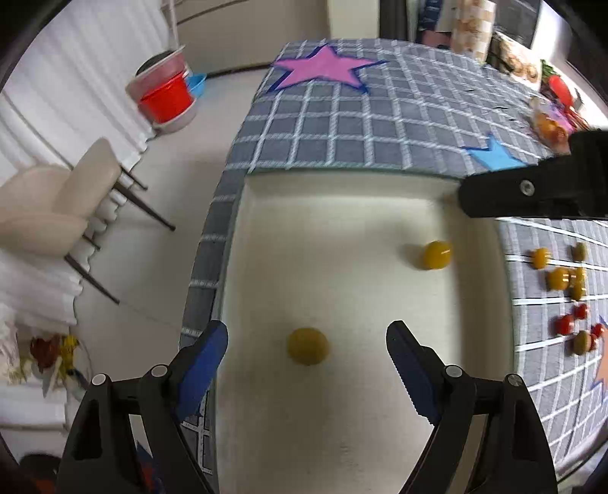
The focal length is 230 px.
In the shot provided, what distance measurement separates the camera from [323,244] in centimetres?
18.3

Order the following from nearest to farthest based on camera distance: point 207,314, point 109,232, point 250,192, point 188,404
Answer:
point 188,404, point 207,314, point 250,192, point 109,232

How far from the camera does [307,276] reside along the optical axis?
0.176 metres

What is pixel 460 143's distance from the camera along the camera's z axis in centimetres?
21.0

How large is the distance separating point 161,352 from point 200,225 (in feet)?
1.727

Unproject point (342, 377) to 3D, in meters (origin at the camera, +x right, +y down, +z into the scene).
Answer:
(0.025, 0.082, 0.146)

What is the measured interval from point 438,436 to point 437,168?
9.18 inches

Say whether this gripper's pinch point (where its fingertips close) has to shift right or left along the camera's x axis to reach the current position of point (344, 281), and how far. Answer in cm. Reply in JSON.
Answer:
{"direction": "right", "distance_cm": 2.8}

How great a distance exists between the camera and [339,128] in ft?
0.762

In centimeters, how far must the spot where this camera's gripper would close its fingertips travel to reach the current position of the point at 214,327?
5.2

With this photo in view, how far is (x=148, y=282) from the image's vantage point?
82.2cm

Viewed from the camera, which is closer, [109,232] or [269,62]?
[109,232]

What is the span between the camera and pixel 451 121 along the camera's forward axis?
22.3 cm

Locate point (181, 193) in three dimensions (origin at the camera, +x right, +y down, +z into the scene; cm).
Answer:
(-58.4, -30.9, 95.4)

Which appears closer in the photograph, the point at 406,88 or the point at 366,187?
the point at 366,187

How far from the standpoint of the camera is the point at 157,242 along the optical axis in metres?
0.881

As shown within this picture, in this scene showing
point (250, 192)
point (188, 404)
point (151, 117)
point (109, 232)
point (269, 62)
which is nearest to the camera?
point (188, 404)

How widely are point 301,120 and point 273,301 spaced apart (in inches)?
8.28

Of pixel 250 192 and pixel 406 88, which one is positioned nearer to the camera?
pixel 250 192

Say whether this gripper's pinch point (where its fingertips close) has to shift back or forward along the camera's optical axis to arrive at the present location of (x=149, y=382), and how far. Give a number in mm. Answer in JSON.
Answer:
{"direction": "back", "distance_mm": 70}

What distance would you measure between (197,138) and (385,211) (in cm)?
128.6

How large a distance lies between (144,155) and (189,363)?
1616 millimetres

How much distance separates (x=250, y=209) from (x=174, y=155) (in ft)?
4.035

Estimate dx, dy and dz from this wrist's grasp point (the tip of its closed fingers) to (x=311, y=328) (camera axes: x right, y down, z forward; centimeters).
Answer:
(0.4, 1.4, 3.1)

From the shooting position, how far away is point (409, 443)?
121 millimetres

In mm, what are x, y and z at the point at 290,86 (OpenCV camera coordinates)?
(-23, -255, 277)

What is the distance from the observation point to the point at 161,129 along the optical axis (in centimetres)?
111.2
